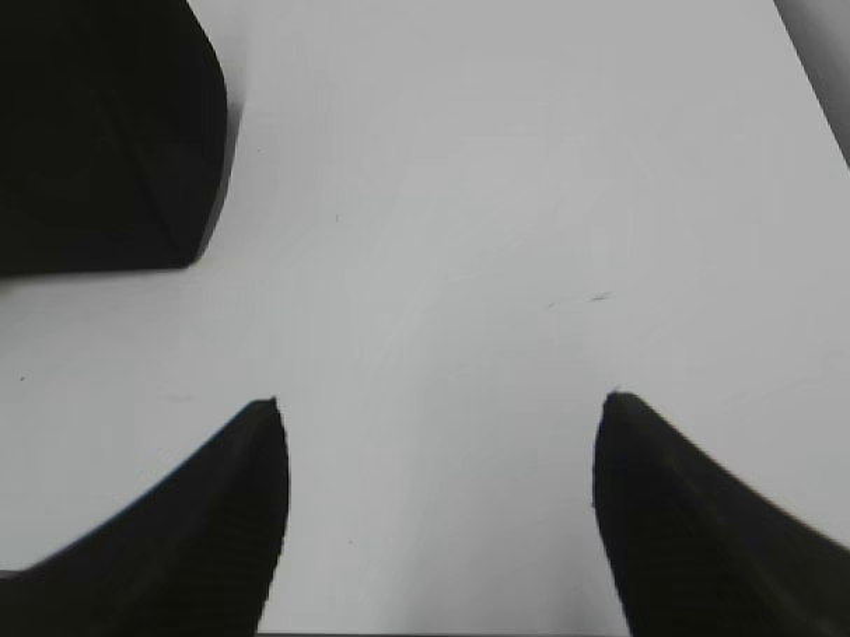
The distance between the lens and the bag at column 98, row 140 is 31 cm.
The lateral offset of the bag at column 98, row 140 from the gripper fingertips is 15 cm left.
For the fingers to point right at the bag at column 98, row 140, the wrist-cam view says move up.
